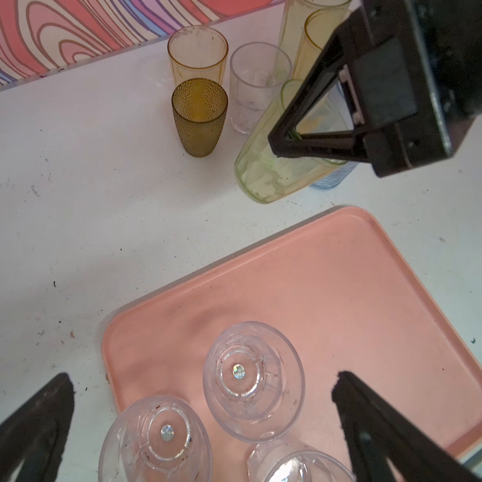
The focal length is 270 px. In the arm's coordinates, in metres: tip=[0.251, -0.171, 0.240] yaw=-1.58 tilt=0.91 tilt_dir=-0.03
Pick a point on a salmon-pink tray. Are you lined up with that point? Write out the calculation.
Salmon-pink tray: pixel (328, 282)
Where the gripper would land if lowered vertically: (194, 380)
Offset right in the image ≈ 0.170 m
Offset up in the image ≈ 0.104 m
Image right, in the arm's axes = (cos(yaw), sin(yaw)) = (cos(-1.58), sin(-1.58)) = (-0.009, -1.000)
Image up, in the arm's axes = (-sin(yaw), cos(yaw)) = (1.000, -0.009)
Move = offset right × image right + offset up × image up = 0.170 × (-0.009, -1.000) + 0.104 × (1.000, -0.009) = (0.102, -0.171) m
Goal = tip + move = (0.251, -0.171) + (0.102, -0.171) = (0.353, -0.342) m
Length of the move = √(0.102² + (-0.171)²) = 0.199 m
Lined up (within 0.02 m)? 0.199 ≥ 0.02, so no
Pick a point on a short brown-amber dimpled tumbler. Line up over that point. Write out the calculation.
Short brown-amber dimpled tumbler: pixel (200, 99)
Where the gripper would land if lowered vertically: (194, 380)
Offset right in the image ≈ 0.005 m
Offset up in the image ≈ 0.337 m
Image right, in the arm's axes = (cos(yaw), sin(yaw)) = (cos(-1.58), sin(-1.58)) = (-0.009, -1.000)
Image up, in the arm's axes = (-sin(yaw), cos(yaw)) = (1.000, -0.009)
Move = offset right × image right + offset up × image up = 0.005 × (-0.009, -1.000) + 0.337 × (1.000, -0.009) = (0.337, -0.008) m
Goal = tip + move = (0.251, -0.171) + (0.337, -0.008) = (0.588, -0.179) m
Length of the move = √(0.337² + (-0.008)²) = 0.337 m
Lined up before the move (within 0.02 m)? 0.337 ≥ 0.02, so no
